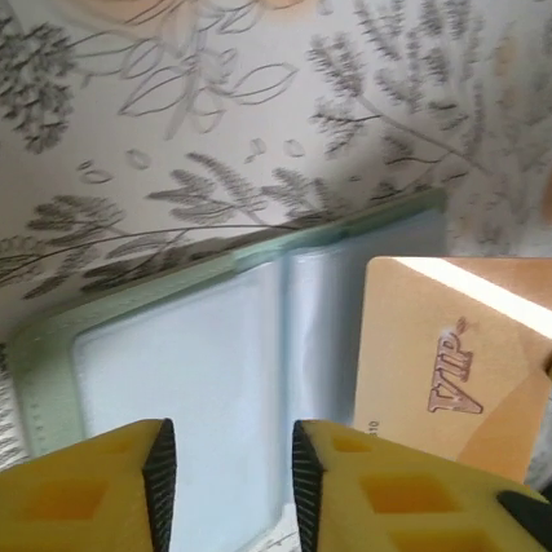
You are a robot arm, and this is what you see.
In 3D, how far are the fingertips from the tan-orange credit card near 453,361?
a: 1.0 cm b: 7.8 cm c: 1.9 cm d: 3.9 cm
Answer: b: 7.8 cm
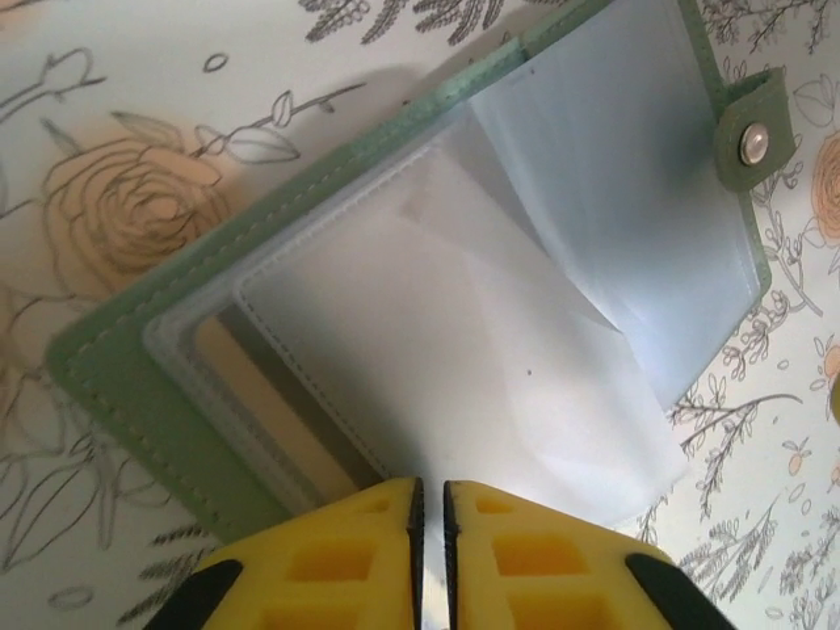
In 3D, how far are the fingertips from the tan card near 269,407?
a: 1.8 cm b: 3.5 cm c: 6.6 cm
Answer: b: 3.5 cm
